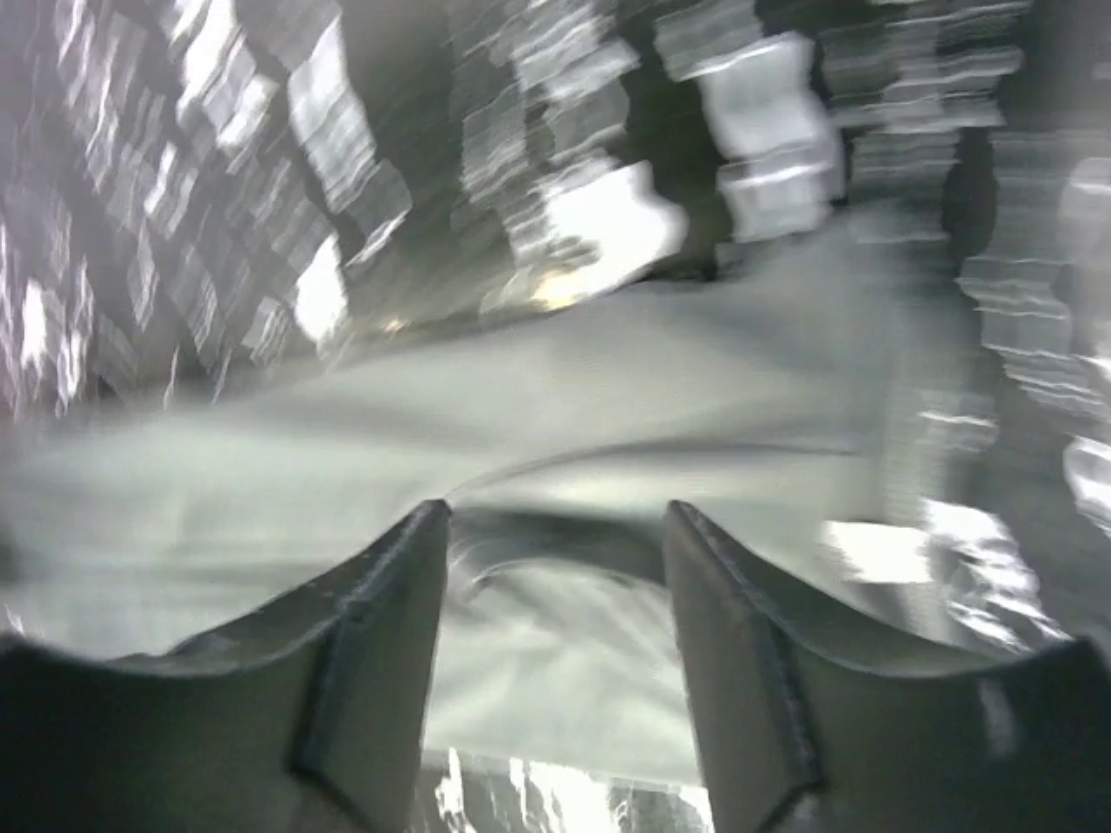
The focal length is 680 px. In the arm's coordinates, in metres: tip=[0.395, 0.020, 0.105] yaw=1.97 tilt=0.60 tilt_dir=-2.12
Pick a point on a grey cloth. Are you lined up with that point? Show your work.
Grey cloth: at (742, 398)
Spot straight below the gripper: (661, 382)
Offset right in the picture ≈ 0.026 m
Offset up in the picture ≈ -0.002 m
Picture right, in the arm's axes = (cos(yaw), sin(yaw)) = (cos(1.97), sin(1.97)) = (-0.389, 0.921)
Picture up, in the arm's axes = (-sin(yaw), cos(yaw)) = (-0.921, -0.389)
Move = offset right × picture right + offset up × picture up = 0.026 × (-0.389, 0.921) + (-0.002) × (-0.921, -0.389) = (-0.008, 0.025) m
New position = tip + move = (0.395, 0.020) + (-0.008, 0.025) = (0.387, 0.045) m
Length of the move = √((-0.008)² + 0.025²) = 0.026 m
Lined up (within 0.02 m)? 0.026 ≥ 0.02, so no
